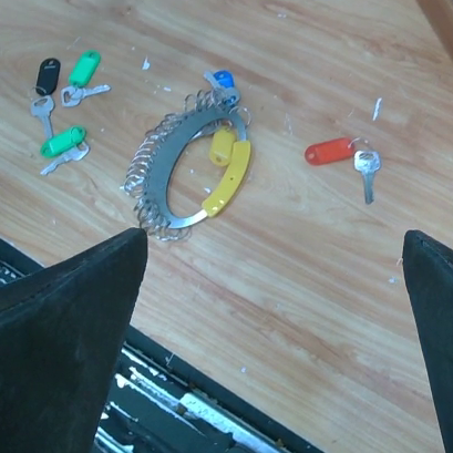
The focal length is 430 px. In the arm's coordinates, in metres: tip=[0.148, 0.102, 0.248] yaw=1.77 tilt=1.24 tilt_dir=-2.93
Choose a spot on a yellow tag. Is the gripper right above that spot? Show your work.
Yellow tag: at (224, 137)
Where the gripper would land: (293, 309)
Gap right in the image: about -0.069 m
Gap up in the image: about 0.161 m
Image right, in the arm's axes = (cos(yaw), sin(yaw)) = (cos(1.77), sin(1.77)) = (-0.198, 0.980)
Image up, in the arm's axes = (-sin(yaw), cos(yaw)) = (-0.980, -0.198)
Move = gap right * image right + gap up * image up = -0.069 * (-0.198, 0.980) + 0.161 * (-0.980, -0.198) = (-0.144, -0.099) m
Target = tip + move = (0.148, 0.102) + (-0.144, -0.099) = (0.004, 0.003) m
Length of the move = sqrt((-0.144)^2 + (-0.099)^2) = 0.175 m
Lined up (within 0.02 m)? 0.175 >= 0.02, so no
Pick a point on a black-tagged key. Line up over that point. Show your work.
Black-tagged key: at (47, 81)
Where the gripper would land: (293, 309)
Gap right in the image: about -0.269 m
Gap up in the image: about 0.236 m
Image right, in the arm's axes = (cos(yaw), sin(yaw)) = (cos(1.77), sin(1.77)) = (-0.198, 0.980)
Image up, in the arm's axes = (-sin(yaw), cos(yaw)) = (-0.980, -0.198)
Move = gap right * image right + gap up * image up = -0.269 * (-0.198, 0.980) + 0.236 * (-0.980, -0.198) = (-0.178, -0.310) m
Target = tip + move = (0.148, 0.102) + (-0.178, -0.310) = (-0.030, -0.208) m
Length of the move = sqrt((-0.178)^2 + (-0.310)^2) = 0.357 m
Already lined up (within 0.02 m)? 0.357 >= 0.02, so no
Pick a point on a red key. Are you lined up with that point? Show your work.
Red key: at (332, 151)
Where the gripper would land: (293, 309)
Gap right in the image: about 0.038 m
Gap up in the image: about 0.145 m
Image right, in the arm's axes = (cos(yaw), sin(yaw)) = (cos(1.77), sin(1.77)) = (-0.198, 0.980)
Image up, in the arm's axes = (-sin(yaw), cos(yaw)) = (-0.980, -0.198)
Move = gap right * image right + gap up * image up = 0.038 * (-0.198, 0.980) + 0.145 * (-0.980, -0.198) = (-0.150, 0.009) m
Target = tip + move = (0.148, 0.102) + (-0.150, 0.009) = (-0.002, 0.111) m
Length of the move = sqrt((-0.150)^2 + 0.009^2) = 0.150 m
Lined up (within 0.02 m)? 0.150 >= 0.02, so no
